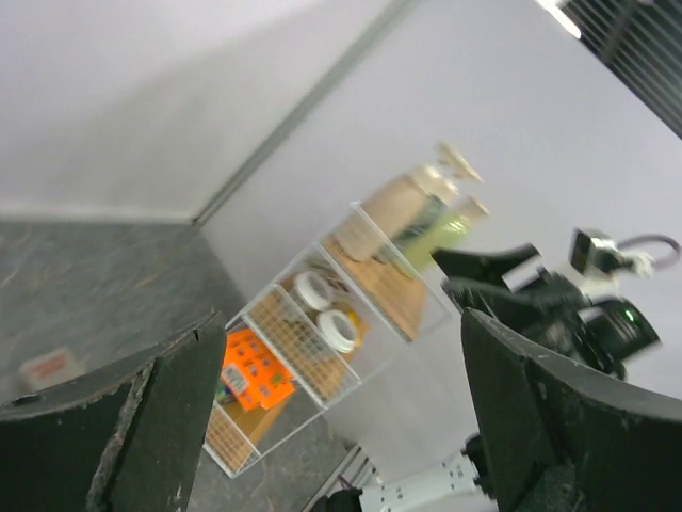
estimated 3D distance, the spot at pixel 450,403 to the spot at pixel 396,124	64.2 centimeters
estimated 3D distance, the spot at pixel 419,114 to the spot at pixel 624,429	91.7 centimeters
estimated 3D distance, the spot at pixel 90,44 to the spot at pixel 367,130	55.3 centimeters
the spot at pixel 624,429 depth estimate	6.1 centimeters
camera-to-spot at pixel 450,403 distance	95.0 centimeters
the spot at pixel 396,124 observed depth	92.9 centimeters
